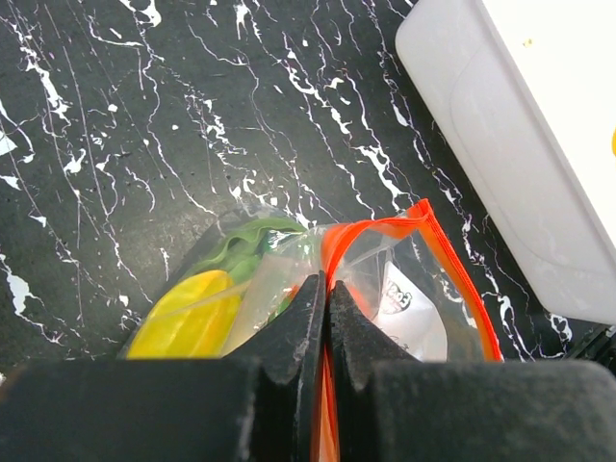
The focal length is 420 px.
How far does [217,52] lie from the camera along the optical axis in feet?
1.24

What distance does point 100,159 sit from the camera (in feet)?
1.10

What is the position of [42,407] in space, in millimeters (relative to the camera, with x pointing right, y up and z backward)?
(-21, -14, -34)

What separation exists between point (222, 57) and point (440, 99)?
0.21 metres

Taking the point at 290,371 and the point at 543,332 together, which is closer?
the point at 290,371

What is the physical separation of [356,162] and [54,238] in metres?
0.26

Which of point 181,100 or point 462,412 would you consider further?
point 181,100

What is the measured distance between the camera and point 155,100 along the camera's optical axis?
35.4 centimetres

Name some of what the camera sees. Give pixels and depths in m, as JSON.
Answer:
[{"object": "green pod", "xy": [244, 245], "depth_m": 0.345}]

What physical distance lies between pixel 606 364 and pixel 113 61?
24.19 inches

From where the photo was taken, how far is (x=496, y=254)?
45.7 centimetres

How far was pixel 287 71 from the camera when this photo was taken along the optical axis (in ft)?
1.31

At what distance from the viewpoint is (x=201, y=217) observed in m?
0.35

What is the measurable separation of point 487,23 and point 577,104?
0.32 m

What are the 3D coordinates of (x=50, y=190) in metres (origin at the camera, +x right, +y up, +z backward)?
(-0.191, 0.030, -0.320)

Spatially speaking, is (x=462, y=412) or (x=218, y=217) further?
(x=218, y=217)

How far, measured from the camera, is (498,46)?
0.32 m

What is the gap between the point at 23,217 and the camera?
1.022 feet
